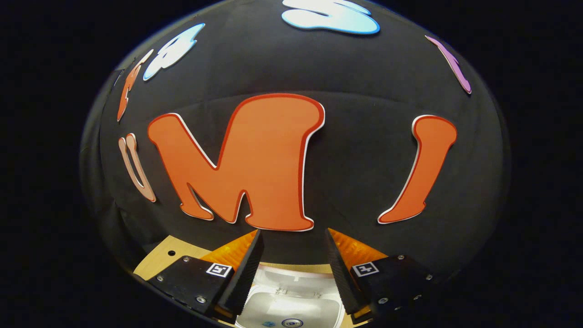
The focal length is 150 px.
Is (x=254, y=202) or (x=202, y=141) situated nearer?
(x=202, y=141)

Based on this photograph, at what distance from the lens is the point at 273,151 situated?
19.5cm

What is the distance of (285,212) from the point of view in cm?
24.9

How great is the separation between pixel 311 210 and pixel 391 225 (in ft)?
0.708

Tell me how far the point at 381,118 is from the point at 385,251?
1.481 ft

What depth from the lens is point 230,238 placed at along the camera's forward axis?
0.327 m

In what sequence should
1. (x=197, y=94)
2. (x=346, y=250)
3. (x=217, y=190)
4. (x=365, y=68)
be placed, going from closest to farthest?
(x=346, y=250)
(x=365, y=68)
(x=197, y=94)
(x=217, y=190)

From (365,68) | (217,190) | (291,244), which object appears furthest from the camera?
(291,244)

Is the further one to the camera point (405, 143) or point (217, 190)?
point (217, 190)

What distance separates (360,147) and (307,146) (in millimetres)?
77

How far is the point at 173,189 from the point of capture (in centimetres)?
26.0

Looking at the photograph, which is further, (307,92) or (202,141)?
(202,141)

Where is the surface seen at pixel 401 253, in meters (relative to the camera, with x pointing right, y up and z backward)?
(0.401, -0.355, -0.342)

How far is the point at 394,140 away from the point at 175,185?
43.3cm

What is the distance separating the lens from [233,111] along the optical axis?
0.176m

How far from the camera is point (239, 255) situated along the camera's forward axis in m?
0.089

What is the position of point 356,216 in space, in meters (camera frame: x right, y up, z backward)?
(0.123, -0.104, -0.254)

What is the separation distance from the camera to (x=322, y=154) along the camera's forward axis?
20.0 cm

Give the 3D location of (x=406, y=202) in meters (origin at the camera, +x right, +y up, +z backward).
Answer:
(0.237, -0.081, -0.234)

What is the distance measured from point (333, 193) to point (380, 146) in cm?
11.3

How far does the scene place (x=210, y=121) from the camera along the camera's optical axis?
0.185 m

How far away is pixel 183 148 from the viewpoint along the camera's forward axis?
0.661 ft

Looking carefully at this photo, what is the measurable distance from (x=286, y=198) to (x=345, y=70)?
23.5 cm
